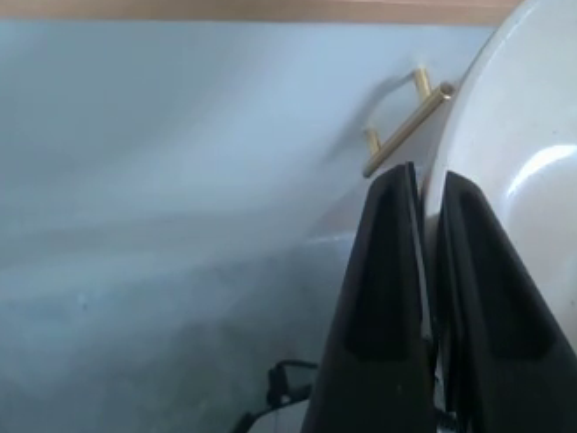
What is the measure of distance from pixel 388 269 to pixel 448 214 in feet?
0.053

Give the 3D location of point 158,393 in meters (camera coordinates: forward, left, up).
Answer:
(0.888, 0.186, -0.261)

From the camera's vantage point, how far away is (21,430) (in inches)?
32.91

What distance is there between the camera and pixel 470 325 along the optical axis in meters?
0.082

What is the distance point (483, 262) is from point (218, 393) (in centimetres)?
87.0

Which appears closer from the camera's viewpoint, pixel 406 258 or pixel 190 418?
pixel 406 258

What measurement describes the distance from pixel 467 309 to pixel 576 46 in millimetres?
83

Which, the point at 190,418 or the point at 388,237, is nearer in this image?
the point at 388,237

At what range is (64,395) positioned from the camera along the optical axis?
33.84 inches

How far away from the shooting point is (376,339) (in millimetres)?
81

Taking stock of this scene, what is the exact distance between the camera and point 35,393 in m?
0.852

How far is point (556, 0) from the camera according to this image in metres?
0.112

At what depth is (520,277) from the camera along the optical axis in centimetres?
8.6

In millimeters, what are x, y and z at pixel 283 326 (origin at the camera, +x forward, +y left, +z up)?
(956, 5, -180)

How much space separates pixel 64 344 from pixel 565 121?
2.787 ft

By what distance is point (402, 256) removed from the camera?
9.3cm

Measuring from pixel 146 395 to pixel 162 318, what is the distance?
0.371 feet

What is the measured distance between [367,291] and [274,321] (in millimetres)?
883

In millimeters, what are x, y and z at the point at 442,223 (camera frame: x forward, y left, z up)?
(99, -27, -1)

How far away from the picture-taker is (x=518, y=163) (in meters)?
0.150
